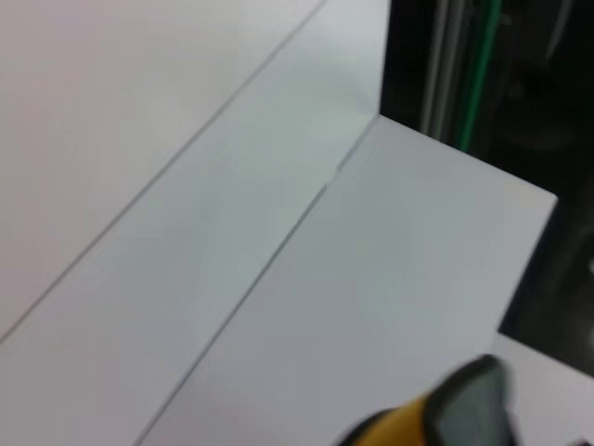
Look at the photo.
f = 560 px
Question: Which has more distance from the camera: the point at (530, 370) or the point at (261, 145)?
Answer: the point at (530, 370)

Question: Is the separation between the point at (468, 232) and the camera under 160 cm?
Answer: yes

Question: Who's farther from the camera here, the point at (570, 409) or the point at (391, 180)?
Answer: the point at (570, 409)

